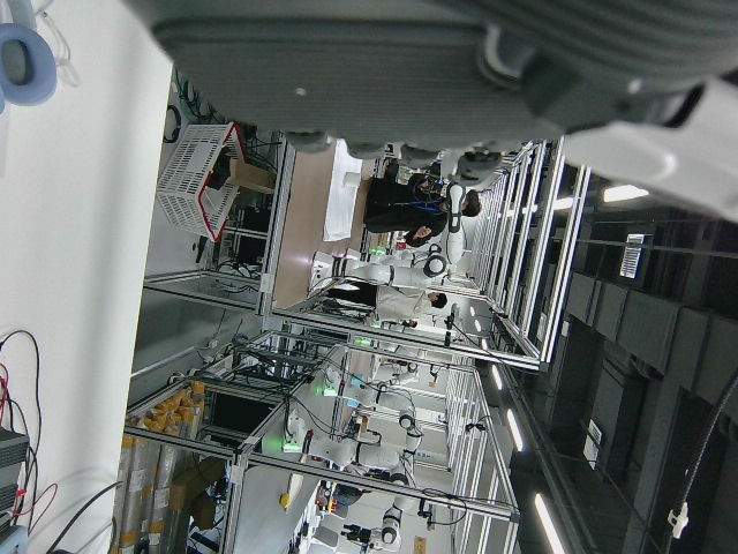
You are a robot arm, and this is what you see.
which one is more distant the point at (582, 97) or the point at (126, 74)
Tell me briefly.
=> The point at (126, 74), by depth.
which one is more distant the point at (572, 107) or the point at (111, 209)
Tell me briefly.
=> The point at (111, 209), by depth.
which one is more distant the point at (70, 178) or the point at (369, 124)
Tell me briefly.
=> The point at (70, 178), by depth.
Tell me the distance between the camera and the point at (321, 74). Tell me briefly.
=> 9.9 cm from the camera.
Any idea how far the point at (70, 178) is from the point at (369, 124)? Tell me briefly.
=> Somewhere around 94.8 cm.
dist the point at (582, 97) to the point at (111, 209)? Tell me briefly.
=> roughly 102.3 cm
